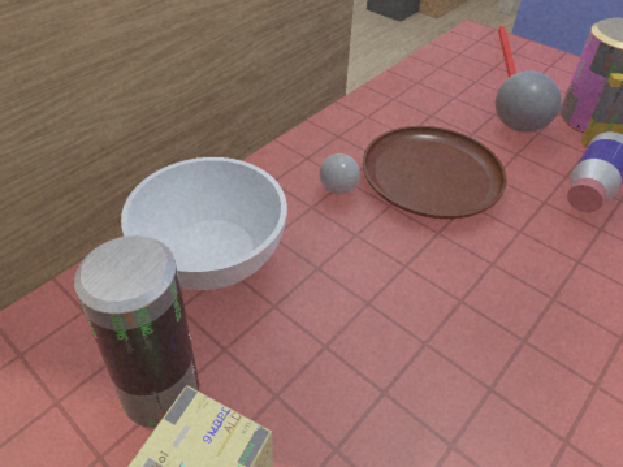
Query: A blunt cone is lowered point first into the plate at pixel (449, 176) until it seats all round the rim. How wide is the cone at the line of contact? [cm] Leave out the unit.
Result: 13
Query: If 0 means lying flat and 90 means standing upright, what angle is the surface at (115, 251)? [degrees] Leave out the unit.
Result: 0
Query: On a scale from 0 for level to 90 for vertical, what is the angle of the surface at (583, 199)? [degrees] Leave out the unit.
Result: 90
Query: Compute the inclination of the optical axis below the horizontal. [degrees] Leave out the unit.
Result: 46
